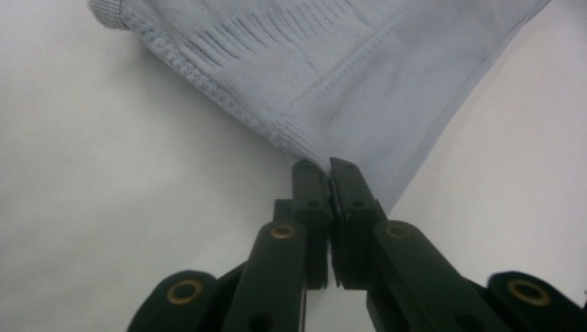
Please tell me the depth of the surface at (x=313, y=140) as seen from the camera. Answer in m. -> 0.115
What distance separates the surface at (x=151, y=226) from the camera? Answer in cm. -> 12.4
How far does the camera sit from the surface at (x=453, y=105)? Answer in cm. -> 17.9
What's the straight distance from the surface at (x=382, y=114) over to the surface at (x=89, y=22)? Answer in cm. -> 15.1
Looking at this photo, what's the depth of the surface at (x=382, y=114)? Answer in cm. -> 15.8
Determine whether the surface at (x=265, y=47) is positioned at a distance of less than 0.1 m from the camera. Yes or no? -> no
